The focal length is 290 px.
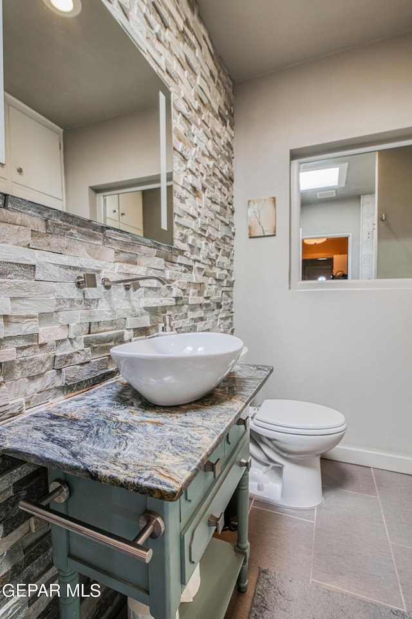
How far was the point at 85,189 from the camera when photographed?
3.12ft

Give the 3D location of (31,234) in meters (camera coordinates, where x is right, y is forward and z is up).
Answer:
(-0.45, 0.75, 0.19)

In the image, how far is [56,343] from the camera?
2.69 feet

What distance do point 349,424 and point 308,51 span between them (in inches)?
95.2

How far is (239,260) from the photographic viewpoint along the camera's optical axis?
2.22 meters

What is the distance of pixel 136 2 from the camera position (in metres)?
1.13

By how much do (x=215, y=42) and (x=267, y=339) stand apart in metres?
1.91

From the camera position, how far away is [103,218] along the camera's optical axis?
1010mm

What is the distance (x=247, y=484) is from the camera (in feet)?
3.66

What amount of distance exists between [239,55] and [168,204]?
1.31 metres

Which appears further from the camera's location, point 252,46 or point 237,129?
point 237,129

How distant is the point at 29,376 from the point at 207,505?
542 mm

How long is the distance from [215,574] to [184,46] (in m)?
2.31

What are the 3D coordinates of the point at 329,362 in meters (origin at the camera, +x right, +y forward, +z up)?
(0.84, 2.01, -0.36)

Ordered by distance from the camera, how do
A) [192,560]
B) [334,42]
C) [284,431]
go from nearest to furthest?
[192,560], [284,431], [334,42]

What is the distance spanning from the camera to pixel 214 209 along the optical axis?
186 centimetres

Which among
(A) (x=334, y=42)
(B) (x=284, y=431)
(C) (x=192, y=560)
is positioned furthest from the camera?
(A) (x=334, y=42)

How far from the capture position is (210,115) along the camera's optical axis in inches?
69.8

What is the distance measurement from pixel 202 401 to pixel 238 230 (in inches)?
64.8

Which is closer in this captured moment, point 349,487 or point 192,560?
point 192,560

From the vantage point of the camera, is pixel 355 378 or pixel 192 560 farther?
pixel 355 378

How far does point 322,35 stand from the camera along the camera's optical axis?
1.74 metres

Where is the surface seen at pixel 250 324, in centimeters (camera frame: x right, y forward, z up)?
(33, 220, -11)
